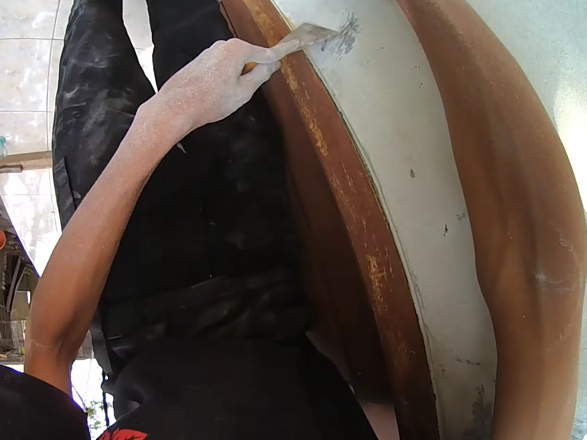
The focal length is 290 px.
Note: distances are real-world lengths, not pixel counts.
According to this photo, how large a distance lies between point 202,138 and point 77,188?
0.534ft

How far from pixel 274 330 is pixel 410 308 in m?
0.154

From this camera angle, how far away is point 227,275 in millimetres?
310

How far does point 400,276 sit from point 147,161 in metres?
0.234

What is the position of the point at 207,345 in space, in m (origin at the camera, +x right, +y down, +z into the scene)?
(-0.081, 0.124, 0.256)

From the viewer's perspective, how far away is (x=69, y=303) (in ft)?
0.589

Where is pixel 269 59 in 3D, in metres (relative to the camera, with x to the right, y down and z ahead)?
(-0.018, -0.154, 0.248)

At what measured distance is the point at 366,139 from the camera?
263 millimetres

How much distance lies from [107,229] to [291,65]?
0.287 meters

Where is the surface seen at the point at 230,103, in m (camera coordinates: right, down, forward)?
(-0.053, -0.103, 0.237)

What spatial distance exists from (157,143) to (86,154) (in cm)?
14.0

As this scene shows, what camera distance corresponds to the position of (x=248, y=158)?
362 mm

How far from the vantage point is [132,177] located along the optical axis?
0.202 m

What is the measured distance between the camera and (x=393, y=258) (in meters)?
0.247

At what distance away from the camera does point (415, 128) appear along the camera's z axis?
22.4 centimetres

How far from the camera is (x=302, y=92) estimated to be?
0.320 metres

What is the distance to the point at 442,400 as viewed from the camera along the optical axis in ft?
0.639
